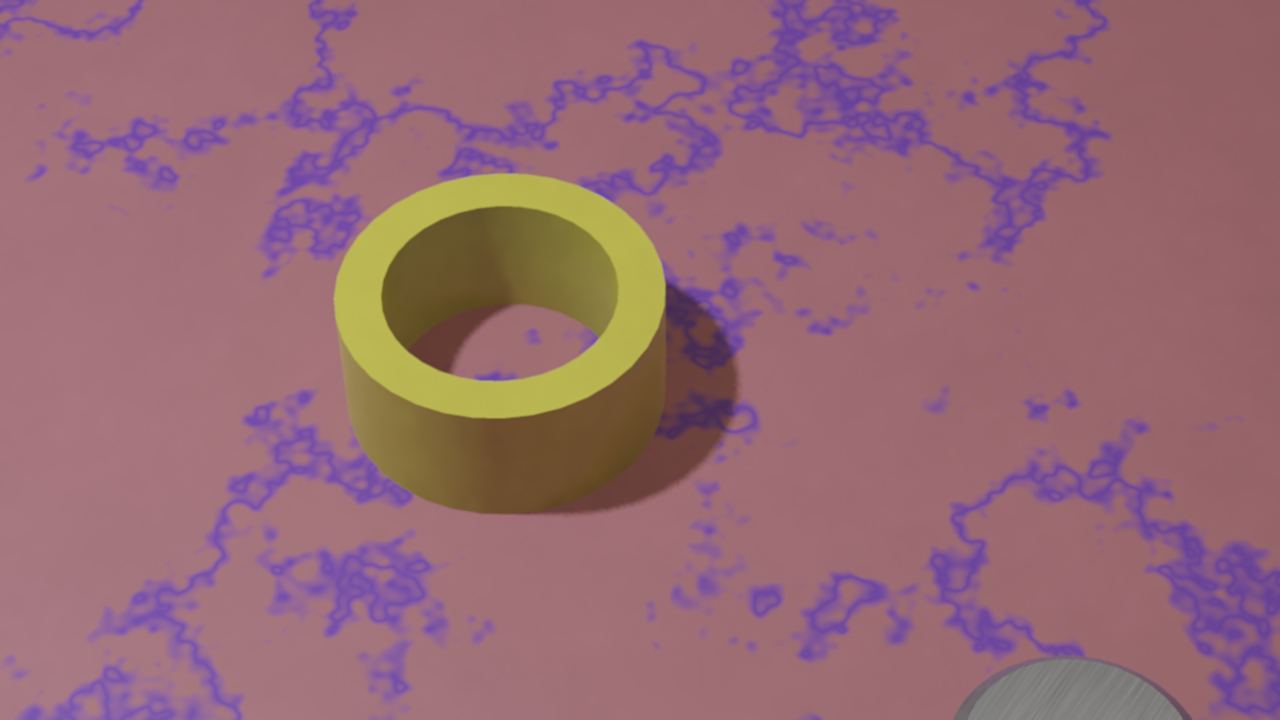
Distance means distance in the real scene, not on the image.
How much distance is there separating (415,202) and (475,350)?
5.6 centimetres

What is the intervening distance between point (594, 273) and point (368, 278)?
0.250 feet

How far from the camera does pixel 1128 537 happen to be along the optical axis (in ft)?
2.946

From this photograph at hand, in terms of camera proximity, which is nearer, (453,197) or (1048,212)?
(453,197)

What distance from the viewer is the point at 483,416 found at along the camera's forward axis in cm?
87.0

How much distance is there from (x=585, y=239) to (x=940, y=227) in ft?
0.452

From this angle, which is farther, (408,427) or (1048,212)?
(1048,212)

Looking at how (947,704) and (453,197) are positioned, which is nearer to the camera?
(947,704)

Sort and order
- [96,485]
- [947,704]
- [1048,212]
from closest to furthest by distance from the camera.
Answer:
[947,704], [96,485], [1048,212]

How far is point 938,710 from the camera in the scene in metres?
0.855

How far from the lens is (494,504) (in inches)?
35.53

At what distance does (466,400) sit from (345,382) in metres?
0.060

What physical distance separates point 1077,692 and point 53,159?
1.529 ft

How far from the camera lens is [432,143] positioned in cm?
101.7

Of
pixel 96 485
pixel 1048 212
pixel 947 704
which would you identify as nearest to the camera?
pixel 947 704

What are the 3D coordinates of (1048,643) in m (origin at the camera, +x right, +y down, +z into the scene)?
(0.126, 0.087, 0.871)

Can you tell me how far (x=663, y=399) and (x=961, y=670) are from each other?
13.9 centimetres

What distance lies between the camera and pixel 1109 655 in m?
0.868

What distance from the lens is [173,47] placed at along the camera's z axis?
3.451 ft

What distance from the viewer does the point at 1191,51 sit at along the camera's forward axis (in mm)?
1045

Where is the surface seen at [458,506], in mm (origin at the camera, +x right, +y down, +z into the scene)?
(-58, 47, 906)

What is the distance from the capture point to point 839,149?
39.90 inches

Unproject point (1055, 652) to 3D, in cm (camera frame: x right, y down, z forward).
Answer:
(12.7, 9.0, 86.9)
